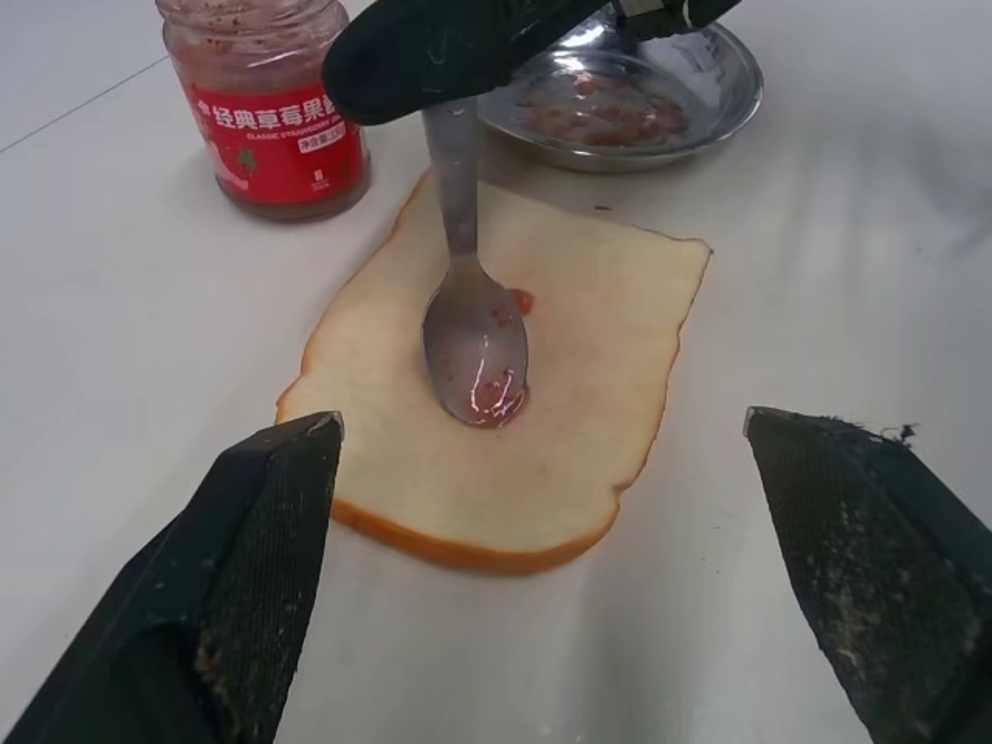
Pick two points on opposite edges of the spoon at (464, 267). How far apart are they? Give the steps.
Physical span ≈ 8.2 cm
Edge pixels: (441, 106), (487, 427)
Span in the image = √((487 - 441)² + (427 - 106)²) = 324 px
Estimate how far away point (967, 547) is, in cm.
6.1
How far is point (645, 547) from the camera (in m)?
0.159
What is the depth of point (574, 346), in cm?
18.6
